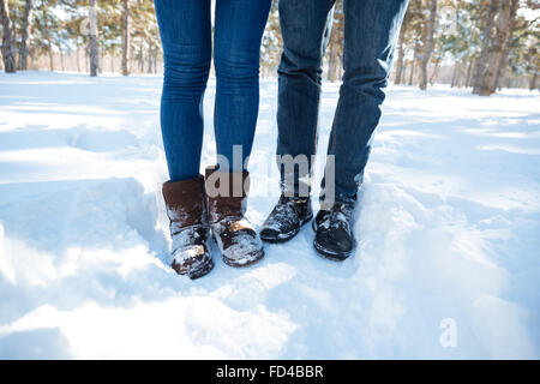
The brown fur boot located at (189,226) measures 10.7 centimetres across.
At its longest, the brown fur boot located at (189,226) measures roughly 29.0 centimetres.
